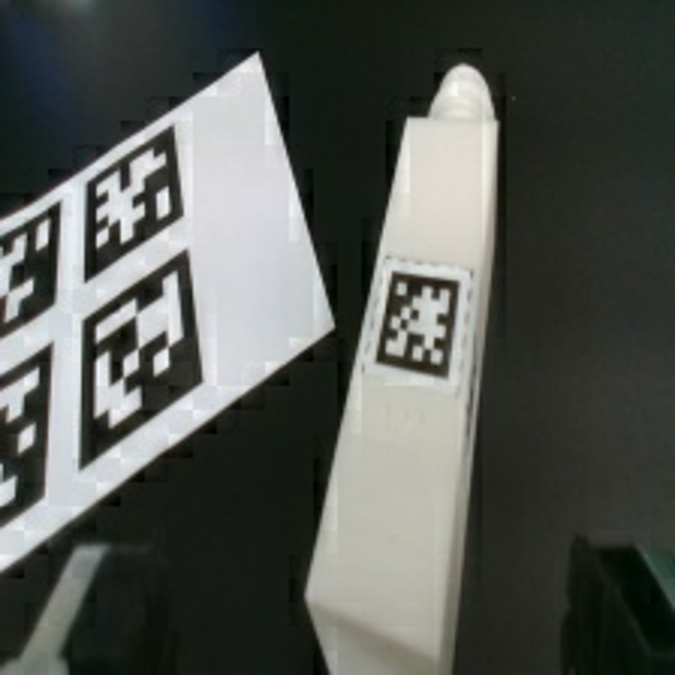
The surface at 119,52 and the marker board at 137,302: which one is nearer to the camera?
The marker board at 137,302

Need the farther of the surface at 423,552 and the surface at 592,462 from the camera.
The surface at 592,462

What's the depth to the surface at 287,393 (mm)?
166 millimeters

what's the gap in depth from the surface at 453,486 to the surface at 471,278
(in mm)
27 millimeters

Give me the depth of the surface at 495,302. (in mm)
164 millimeters

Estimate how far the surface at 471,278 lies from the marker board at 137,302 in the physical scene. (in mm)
139 millimeters

